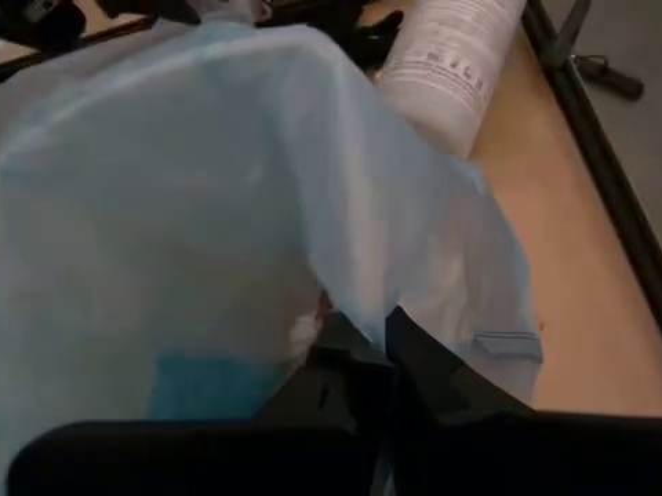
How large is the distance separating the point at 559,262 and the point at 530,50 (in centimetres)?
24.8

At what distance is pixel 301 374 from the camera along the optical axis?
0.071 meters

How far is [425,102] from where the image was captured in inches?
15.04

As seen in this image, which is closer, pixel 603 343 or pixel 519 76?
pixel 603 343

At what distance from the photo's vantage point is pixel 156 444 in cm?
3.6

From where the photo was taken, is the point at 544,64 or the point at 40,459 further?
the point at 544,64

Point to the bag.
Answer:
(193, 207)

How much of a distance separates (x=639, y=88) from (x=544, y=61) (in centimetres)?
105.8

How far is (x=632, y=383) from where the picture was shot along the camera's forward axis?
1.222ft

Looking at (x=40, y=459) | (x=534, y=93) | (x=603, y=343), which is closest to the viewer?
(x=40, y=459)

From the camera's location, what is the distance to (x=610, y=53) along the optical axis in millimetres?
1340

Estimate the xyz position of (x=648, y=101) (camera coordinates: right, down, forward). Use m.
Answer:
(0.889, -0.411, 1.264)

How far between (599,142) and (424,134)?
182mm

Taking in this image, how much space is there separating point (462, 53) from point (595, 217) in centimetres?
19.8

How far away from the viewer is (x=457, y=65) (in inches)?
15.31

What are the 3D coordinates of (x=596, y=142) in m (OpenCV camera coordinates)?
(0.257, -0.102, 0.438)

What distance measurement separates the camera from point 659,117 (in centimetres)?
124.3

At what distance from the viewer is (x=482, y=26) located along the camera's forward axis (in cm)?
40.2
